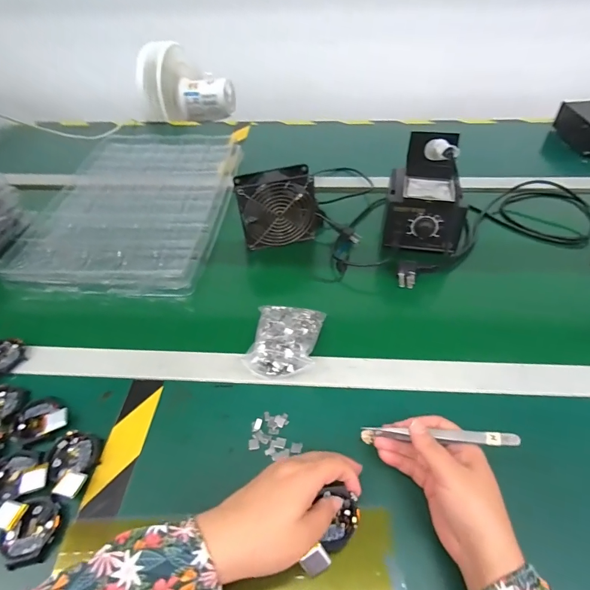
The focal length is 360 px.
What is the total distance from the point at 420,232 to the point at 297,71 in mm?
1596

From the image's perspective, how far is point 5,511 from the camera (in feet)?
1.121

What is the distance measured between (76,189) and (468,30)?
5.297 ft

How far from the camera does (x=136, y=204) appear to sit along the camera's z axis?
70.6cm

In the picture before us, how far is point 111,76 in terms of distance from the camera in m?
1.650

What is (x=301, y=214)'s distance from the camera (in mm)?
596

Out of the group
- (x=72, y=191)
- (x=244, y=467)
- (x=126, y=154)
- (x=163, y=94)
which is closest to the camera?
(x=244, y=467)

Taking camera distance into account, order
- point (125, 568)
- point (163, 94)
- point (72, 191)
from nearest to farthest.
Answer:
1. point (125, 568)
2. point (72, 191)
3. point (163, 94)

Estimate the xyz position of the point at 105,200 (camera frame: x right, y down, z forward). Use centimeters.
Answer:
(-37.5, -18.7, 72.1)

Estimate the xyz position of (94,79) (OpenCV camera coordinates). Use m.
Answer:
(-0.886, -0.955, 1.610)

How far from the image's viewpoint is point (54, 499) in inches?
13.68

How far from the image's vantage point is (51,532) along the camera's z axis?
0.331m

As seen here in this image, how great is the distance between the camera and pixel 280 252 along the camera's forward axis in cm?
67.1

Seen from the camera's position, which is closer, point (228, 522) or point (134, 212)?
point (228, 522)

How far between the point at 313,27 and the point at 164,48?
3.118 ft

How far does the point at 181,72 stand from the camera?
3.750ft

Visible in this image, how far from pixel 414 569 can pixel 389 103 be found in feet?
6.352

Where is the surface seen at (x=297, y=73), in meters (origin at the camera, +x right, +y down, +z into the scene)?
(0.010, -1.098, 1.801)

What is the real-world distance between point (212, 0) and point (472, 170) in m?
1.453

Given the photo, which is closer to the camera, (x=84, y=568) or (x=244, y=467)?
(x=84, y=568)

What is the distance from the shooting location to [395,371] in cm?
43.4

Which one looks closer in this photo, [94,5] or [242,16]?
[94,5]

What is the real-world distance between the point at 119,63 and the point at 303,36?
86.7 centimetres
